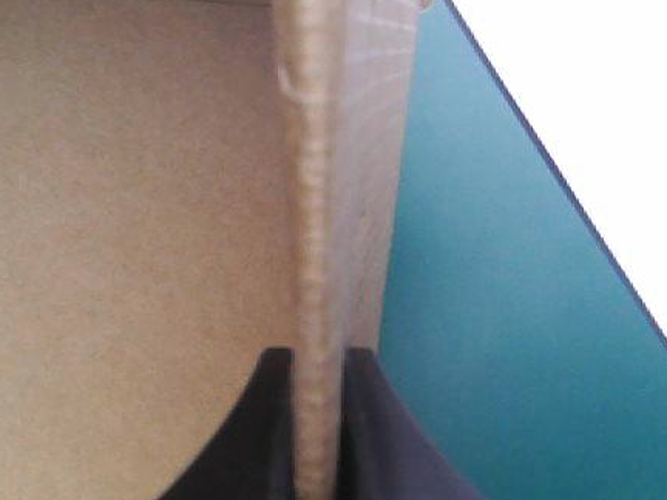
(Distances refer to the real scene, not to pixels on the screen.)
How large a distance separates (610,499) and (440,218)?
0.343ft

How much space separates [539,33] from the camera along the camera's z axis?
0.247 metres

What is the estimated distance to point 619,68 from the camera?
0.248 metres

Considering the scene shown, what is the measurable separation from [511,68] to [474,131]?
0.027 m

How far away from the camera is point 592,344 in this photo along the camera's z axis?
24.7 centimetres

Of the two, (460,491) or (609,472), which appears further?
(609,472)

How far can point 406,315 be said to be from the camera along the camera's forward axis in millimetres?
249

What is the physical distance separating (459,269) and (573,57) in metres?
0.078

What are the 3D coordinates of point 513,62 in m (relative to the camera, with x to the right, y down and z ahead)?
(0.059, -0.061, 0.249)

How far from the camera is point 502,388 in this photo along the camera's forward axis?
25.1cm

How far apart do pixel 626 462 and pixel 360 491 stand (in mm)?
195

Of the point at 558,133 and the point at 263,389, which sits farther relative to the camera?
the point at 558,133

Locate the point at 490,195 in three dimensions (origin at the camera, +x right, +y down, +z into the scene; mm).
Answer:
(50, -17, 243)

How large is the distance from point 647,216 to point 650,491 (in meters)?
0.087

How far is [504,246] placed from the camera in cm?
24.5

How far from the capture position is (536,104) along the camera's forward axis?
0.250 metres

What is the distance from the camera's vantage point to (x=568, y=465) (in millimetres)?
252

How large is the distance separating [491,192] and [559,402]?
7.0 centimetres

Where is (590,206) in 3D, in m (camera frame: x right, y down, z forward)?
(0.085, -0.015, 0.254)

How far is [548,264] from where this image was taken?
24.5 centimetres
